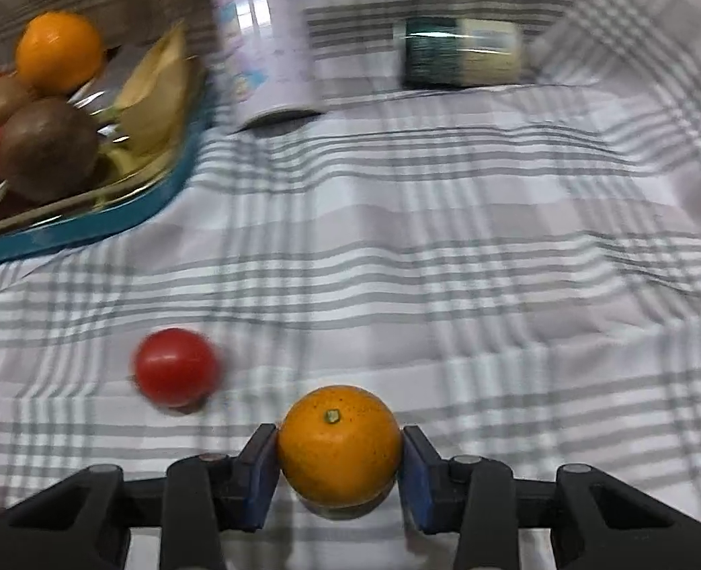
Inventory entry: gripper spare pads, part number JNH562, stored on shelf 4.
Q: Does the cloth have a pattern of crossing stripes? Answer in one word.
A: Yes
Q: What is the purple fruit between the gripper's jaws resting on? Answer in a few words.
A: The fruit is orange, on a cloth.
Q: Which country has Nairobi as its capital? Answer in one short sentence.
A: Nairobi is the capital of Kenya.
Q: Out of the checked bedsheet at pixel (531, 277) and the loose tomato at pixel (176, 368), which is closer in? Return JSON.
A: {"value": "loose tomato"}
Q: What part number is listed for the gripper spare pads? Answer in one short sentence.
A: The part number listed is JNH562.
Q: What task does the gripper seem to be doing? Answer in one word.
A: Grasping
